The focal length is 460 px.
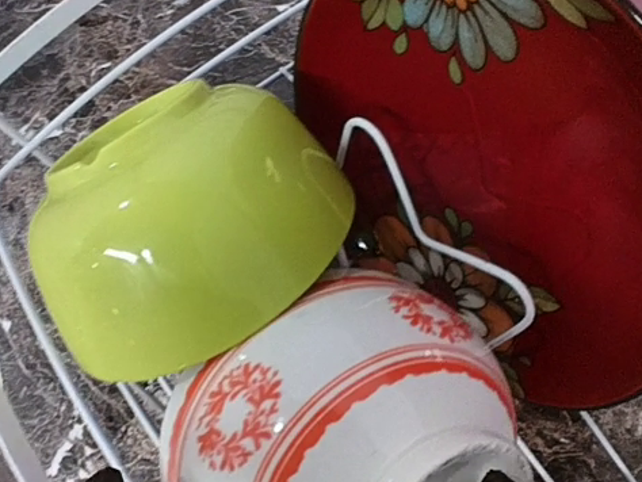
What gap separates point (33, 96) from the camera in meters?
0.270

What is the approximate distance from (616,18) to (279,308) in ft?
0.324

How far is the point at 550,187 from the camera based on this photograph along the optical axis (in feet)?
0.355

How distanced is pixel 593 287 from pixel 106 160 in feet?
0.424

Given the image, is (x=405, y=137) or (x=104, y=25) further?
(x=104, y=25)

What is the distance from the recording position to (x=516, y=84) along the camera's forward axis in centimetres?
10.6

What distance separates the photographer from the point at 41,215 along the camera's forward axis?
0.119m

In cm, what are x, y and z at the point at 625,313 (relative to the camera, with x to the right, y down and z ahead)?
(7.6, 1.7, 9.8)

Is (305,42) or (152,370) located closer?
(152,370)

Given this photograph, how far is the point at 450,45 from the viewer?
4.64 inches

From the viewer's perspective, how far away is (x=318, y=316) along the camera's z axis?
11.1cm

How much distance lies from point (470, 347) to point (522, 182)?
46 mm

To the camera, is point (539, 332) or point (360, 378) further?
point (539, 332)

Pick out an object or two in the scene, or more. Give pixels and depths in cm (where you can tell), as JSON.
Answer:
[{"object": "lime bowl", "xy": [184, 245], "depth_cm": 10.5}, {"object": "wire prong", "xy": [420, 232]}, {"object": "patterned bowl", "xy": [339, 442], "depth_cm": 8.9}]

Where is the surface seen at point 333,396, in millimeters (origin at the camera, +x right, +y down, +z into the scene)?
(3, 33, 94)

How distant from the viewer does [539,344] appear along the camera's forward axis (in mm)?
138

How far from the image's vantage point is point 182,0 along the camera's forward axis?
0.279m

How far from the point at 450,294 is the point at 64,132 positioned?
24.4cm
